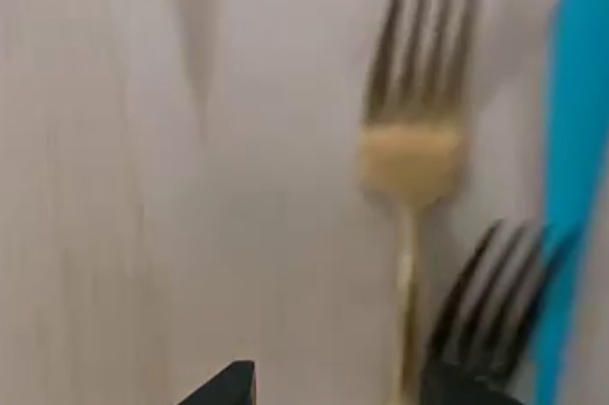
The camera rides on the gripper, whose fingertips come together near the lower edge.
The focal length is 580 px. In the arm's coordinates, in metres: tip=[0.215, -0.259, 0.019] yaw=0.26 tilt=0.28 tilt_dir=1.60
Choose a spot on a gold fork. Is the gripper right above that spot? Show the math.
Gold fork: pixel (405, 230)
Going straight down, the gripper lands at: (325, 356)
Offset right in the picture: about 0.020 m
Offset up in the picture: about 0.031 m
Picture right, in the arm's axes = (cos(yaw), sin(yaw)) = (cos(0.26), sin(0.26)) = (0.966, 0.257)
Picture up, in the arm's axes = (-sin(yaw), cos(yaw)) = (-0.257, 0.966)
Move = offset right * picture right + offset up * picture up = 0.020 * (0.966, 0.257) + 0.031 * (-0.257, 0.966) = (0.011, 0.035) m
New position = tip + move = (0.215, -0.259) + (0.011, 0.035) = (0.226, -0.224) m
Length of the move = sqrt(0.011^2 + 0.035^2) = 0.037 m
Lined up (within 0.02 m)? 0.037 >= 0.02, so no
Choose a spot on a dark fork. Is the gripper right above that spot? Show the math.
Dark fork: pixel (498, 296)
Going straight down, the gripper lands at: (325, 356)
Offset right in the picture: about 0.043 m
Offset up in the picture: about 0.014 m
Picture right, in the arm's axes = (cos(yaw), sin(yaw)) = (cos(0.26), sin(0.26)) = (0.966, 0.257)
Picture up, in the arm's axes = (-sin(yaw), cos(yaw)) = (-0.257, 0.966)
Move = offset right * picture right + offset up * picture up = 0.043 * (0.966, 0.257) + 0.014 * (-0.257, 0.966) = (0.038, 0.025) m
New position = tip + move = (0.215, -0.259) + (0.038, 0.025) = (0.253, -0.234) m
Length of the move = sqrt(0.038^2 + 0.025^2) = 0.045 m
Lined up (within 0.02 m)? 0.045 >= 0.02, so no
